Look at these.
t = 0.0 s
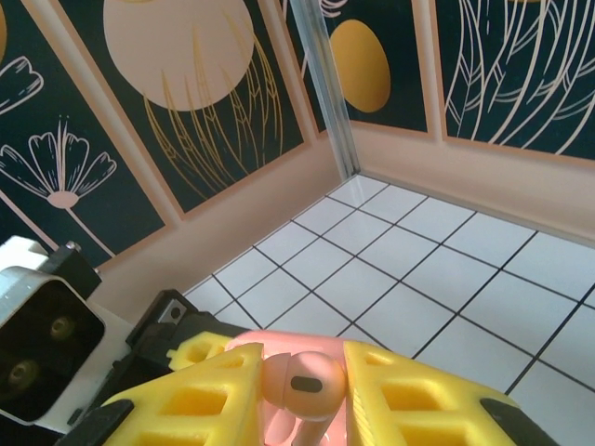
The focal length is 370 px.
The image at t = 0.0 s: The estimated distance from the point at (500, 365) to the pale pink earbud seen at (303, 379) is 41.9 centimetres.
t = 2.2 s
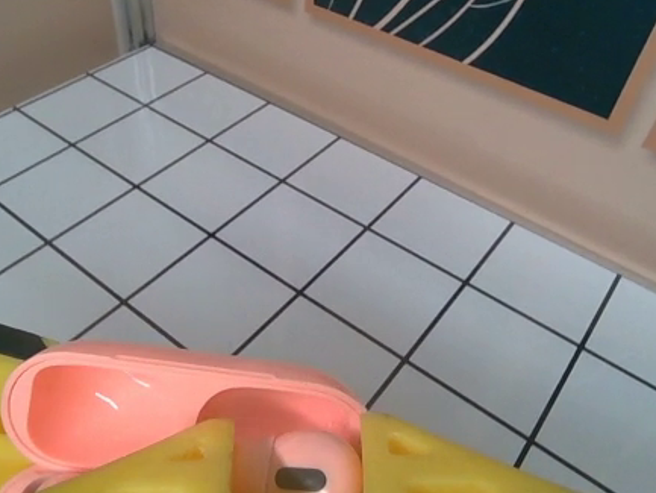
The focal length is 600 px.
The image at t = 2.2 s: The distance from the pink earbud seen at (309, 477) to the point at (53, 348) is 4.5 centimetres.
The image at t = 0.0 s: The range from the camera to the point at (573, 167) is 49.5 centimetres.
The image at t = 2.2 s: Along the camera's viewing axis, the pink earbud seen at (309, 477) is 8.4 centimetres out.
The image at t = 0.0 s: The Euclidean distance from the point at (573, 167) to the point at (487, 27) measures 22.2 centimetres.
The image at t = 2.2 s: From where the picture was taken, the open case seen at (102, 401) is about 9.4 centimetres away.
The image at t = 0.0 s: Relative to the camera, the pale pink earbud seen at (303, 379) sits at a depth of 8.7 centimetres.
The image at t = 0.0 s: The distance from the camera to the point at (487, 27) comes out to 48.4 centimetres.
